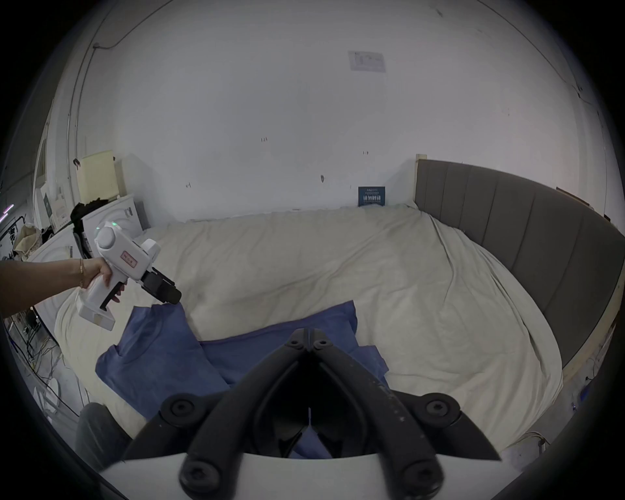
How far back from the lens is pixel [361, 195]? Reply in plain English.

110.3 cm from the camera.

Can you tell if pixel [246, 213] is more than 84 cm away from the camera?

Yes.

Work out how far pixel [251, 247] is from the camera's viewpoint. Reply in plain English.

I'd say 65.7 cm.

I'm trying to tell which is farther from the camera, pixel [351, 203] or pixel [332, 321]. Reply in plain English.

I'd go with pixel [351, 203].

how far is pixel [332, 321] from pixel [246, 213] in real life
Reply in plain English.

Around 106.0 cm, point to point.

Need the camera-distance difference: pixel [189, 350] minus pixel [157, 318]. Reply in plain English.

Roughly -5.5 cm.

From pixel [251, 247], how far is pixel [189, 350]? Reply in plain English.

I'd say 43.9 cm.

